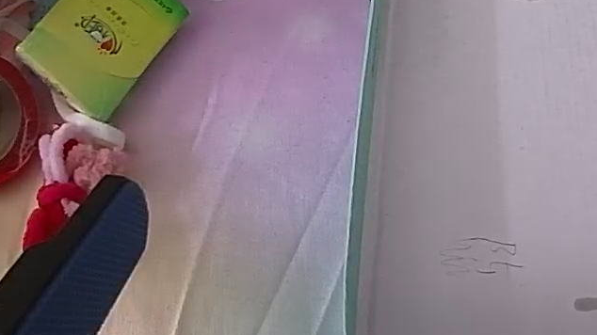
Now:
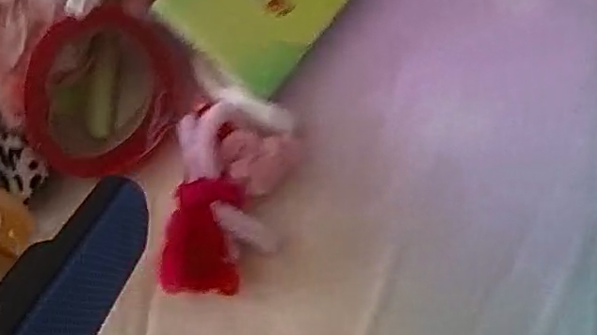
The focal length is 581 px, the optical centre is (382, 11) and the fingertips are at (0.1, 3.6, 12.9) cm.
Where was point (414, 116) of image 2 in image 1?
[218, 131]
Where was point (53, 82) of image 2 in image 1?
out of view
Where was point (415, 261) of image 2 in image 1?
[219, 246]
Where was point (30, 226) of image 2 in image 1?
out of view
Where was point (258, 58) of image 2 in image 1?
[95, 89]
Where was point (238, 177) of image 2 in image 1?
[80, 180]
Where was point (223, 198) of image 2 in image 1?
[69, 196]
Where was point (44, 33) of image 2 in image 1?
out of view
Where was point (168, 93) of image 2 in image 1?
[32, 120]
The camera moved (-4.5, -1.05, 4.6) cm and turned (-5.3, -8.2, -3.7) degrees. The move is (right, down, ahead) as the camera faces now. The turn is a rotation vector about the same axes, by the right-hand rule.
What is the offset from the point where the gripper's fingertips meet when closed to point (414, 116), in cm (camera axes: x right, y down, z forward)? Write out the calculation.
In image 1: (218, 131)
Lens distortion: too large to triangulate
Estimated depth: about 18.5 cm
Right of the camera = (x - centre x) * depth / focal length = (414 - 382) * 18.5 / 581 = 1.0 cm
Down from the camera = (y - centre y) * depth / focal length = (116 - 11) * 18.5 / 581 = 3.3 cm
Offset = (right, down, depth) - fingertips = (1.0, 3.3, 18.5) - (0.1, 3.6, 12.9) = (0.9, -0.3, 5.6) cm
Between the fingers? no
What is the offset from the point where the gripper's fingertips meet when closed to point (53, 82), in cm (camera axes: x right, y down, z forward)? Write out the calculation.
In image 1: out of view, so can't triangulate
Estimated depth: about 17.8 cm
Right of the camera: about -11.5 cm
Down from the camera: about 2.5 cm
Offset = (right, down, depth) - fingertips = (-11.5, 2.5, 17.8) - (0.1, 3.6, 12.9) = (-11.6, -1.1, 4.9) cm
Between the fingers? no
